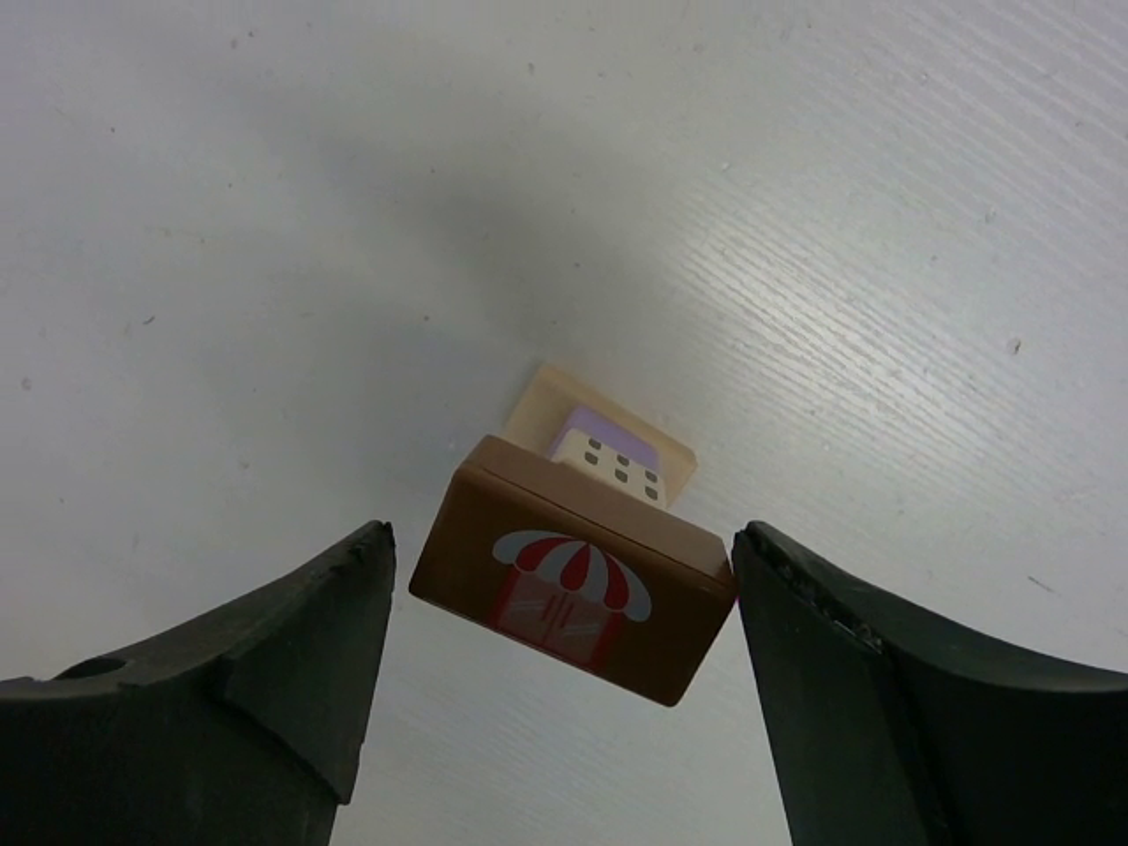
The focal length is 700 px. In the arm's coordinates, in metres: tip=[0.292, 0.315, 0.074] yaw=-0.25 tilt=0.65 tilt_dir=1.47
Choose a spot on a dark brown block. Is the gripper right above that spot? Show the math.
Dark brown block: at (547, 556)
Going straight down, the gripper lands at: (563, 536)
Offset right in the image ≈ -0.001 m
Offset up in the image ≈ 0.002 m
Image right, in the arm's axes = (cos(yaw), sin(yaw)) = (cos(-0.25), sin(-0.25)) = (0.969, -0.247)
Image up, in the arm's axes = (-sin(yaw), cos(yaw)) = (0.247, 0.969)
Move = offset right × image right + offset up × image up = -0.001 × (0.969, -0.247) + 0.002 × (0.247, 0.969) = (0.000, 0.002) m
Target = tip + move = (0.292, 0.315) + (0.000, 0.002) = (0.292, 0.317) m
Length of the move = √(0.000² + 0.002²) = 0.002 m
Lined up (within 0.02 m)? 0.002 < 0.02, so yes
